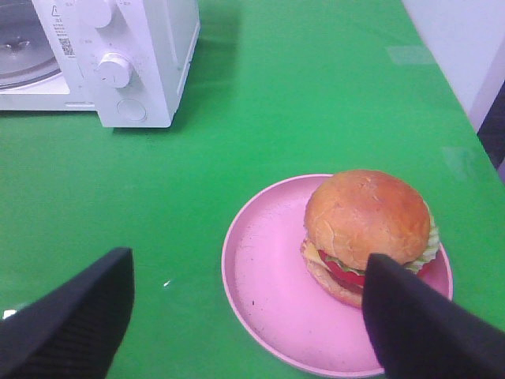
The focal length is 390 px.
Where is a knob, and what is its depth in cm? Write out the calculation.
Position in the image: (114, 70)
Edge pixels: (108, 84), (122, 56)
Span in the image = sqrt((122 - 108)^2 + (84 - 56)^2) = 31 px
Real span ≈ 3.6 cm
Distance from the camera = focal length * real span / span in the image = 390 * 3.6 / 31 = 45.3 cm
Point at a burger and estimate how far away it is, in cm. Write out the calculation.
Position in the image: (364, 212)
Edge pixels: (305, 261), (423, 201)
Span in the image = sqrt((423 - 305)^2 + (261 - 201)^2) = 132 px
Real span ≈ 11.6 cm
Distance from the camera = focal length * real span / span in the image = 390 * 11.6 / 132 = 34.3 cm
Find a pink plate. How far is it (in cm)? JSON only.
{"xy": [311, 331], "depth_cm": 34.3}
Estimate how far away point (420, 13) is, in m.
0.70
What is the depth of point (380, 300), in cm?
11.9
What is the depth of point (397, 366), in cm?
10.7
